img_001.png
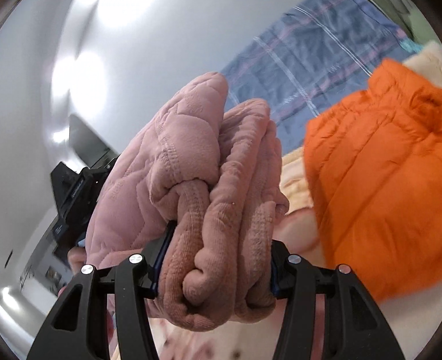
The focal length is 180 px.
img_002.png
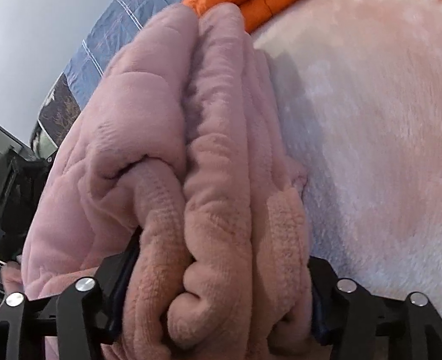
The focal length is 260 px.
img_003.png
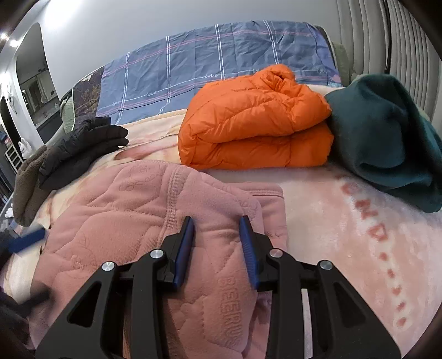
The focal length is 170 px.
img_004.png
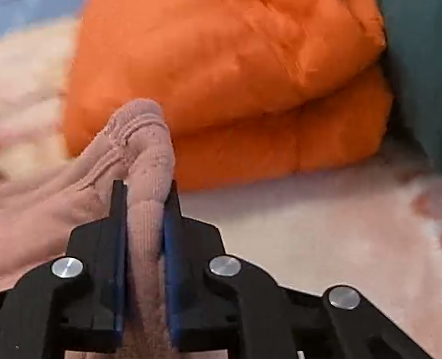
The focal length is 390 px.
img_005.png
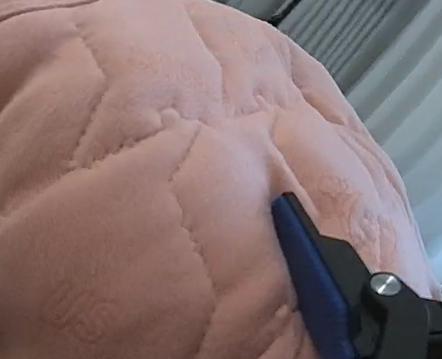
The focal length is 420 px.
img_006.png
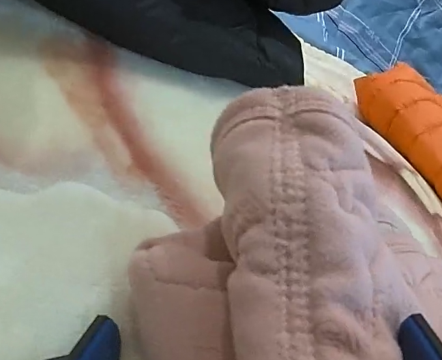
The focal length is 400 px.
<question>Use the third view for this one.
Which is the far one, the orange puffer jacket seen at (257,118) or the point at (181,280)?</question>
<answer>orange puffer jacket seen at (257,118)</answer>
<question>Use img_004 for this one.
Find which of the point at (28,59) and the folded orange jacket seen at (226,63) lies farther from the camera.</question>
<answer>point at (28,59)</answer>
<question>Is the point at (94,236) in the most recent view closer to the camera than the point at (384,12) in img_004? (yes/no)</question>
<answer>yes</answer>
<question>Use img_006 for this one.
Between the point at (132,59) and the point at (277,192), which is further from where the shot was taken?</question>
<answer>point at (132,59)</answer>
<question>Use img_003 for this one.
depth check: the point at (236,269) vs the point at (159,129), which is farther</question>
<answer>point at (159,129)</answer>
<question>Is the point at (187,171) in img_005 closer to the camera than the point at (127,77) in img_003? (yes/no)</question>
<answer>yes</answer>
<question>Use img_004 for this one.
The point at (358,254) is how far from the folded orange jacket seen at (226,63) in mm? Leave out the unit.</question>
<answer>134</answer>
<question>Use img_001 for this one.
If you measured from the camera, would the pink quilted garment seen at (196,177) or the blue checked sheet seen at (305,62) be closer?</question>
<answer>pink quilted garment</answer>
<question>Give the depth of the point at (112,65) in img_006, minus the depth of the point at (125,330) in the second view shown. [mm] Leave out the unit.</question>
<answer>127</answer>
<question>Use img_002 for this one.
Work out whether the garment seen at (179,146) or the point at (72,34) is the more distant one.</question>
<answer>point at (72,34)</answer>
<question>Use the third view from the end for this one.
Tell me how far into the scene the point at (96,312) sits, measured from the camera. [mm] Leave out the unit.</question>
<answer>72</answer>
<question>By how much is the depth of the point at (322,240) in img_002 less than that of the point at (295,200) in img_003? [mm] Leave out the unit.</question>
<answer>65</answer>
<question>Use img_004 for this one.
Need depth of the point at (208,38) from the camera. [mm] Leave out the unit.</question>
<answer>220</answer>
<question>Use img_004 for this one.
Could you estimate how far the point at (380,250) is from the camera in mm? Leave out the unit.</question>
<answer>209</answer>
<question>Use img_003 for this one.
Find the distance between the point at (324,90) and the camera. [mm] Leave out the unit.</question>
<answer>420</answer>
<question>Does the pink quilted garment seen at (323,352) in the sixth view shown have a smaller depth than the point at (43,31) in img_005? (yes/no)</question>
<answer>yes</answer>
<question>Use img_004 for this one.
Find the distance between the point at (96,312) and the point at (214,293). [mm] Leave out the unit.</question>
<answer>24</answer>
